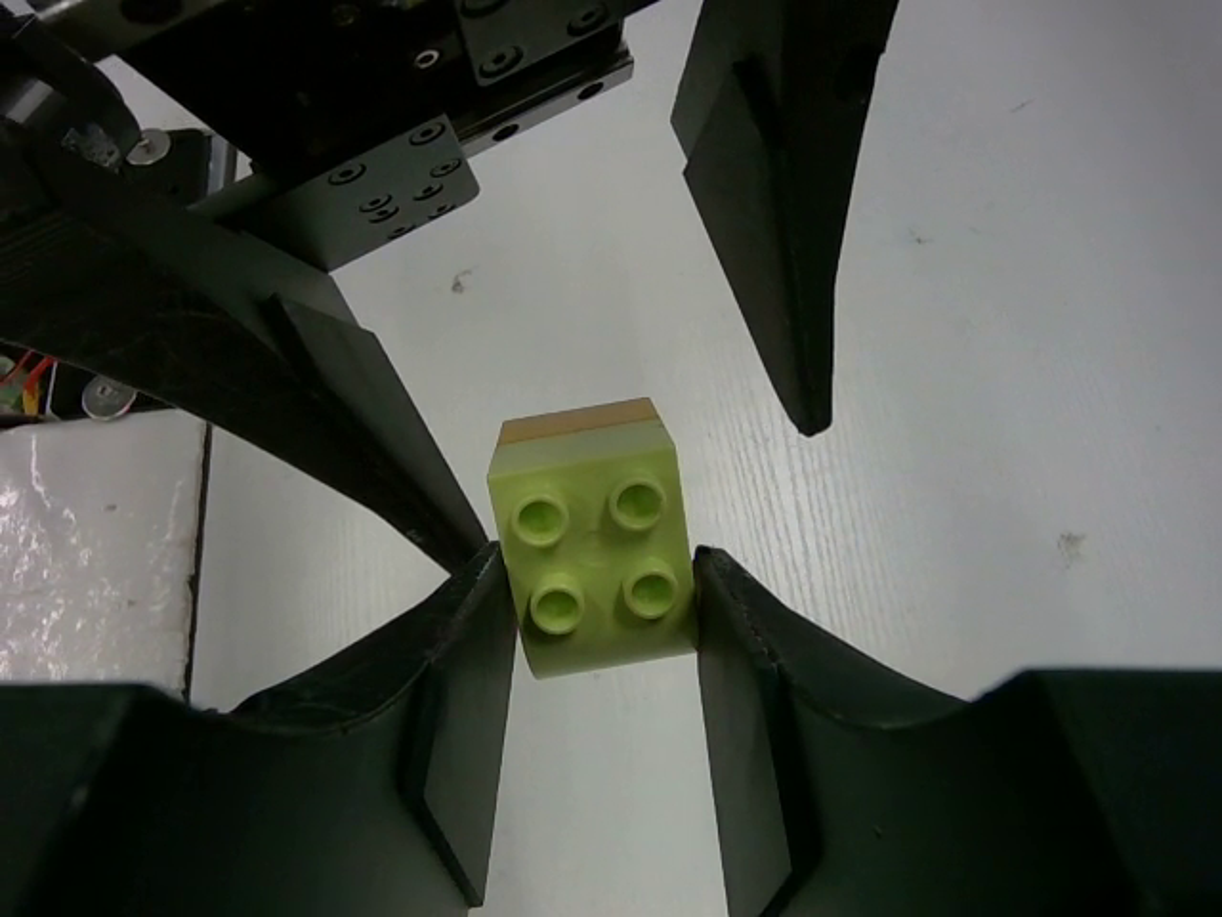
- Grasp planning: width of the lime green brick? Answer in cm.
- 3.1 centimeters
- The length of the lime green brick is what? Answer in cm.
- 4.7 centimeters
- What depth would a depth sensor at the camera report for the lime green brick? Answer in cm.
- 12.4 centimeters
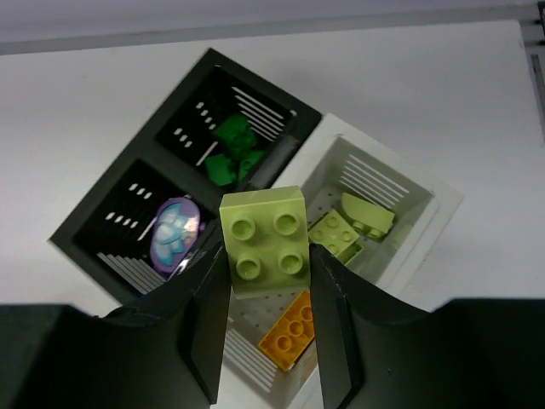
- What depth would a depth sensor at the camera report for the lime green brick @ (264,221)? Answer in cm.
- 12.5 centimeters
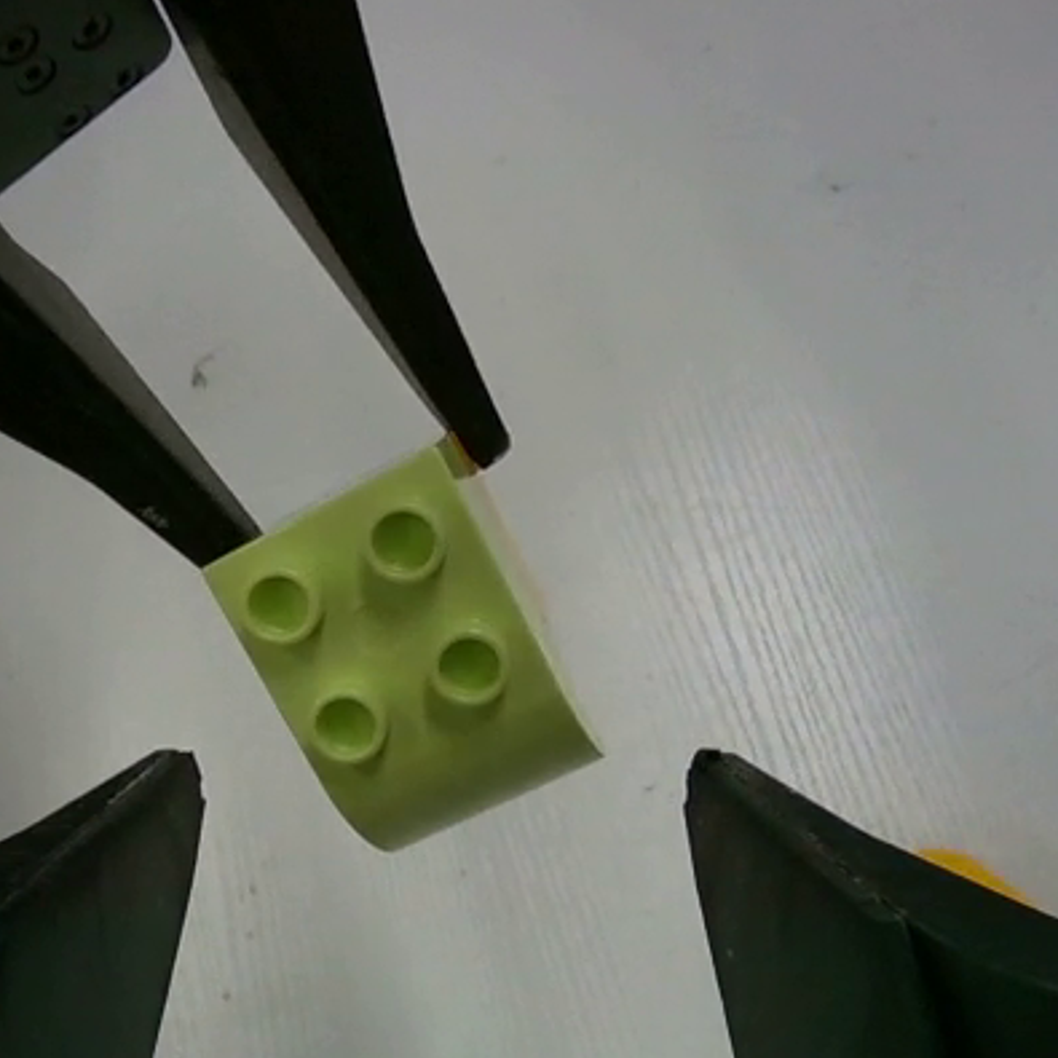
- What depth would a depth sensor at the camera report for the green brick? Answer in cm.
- 12.3 centimeters
